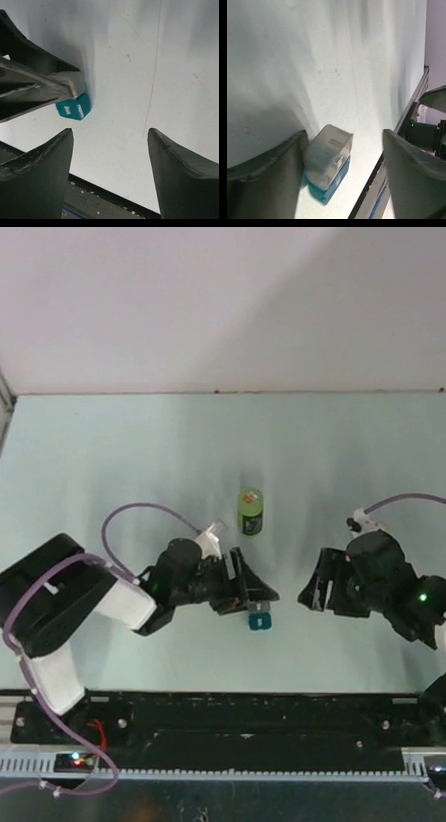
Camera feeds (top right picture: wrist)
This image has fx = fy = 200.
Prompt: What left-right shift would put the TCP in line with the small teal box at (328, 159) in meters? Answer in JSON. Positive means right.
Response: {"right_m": -0.009}

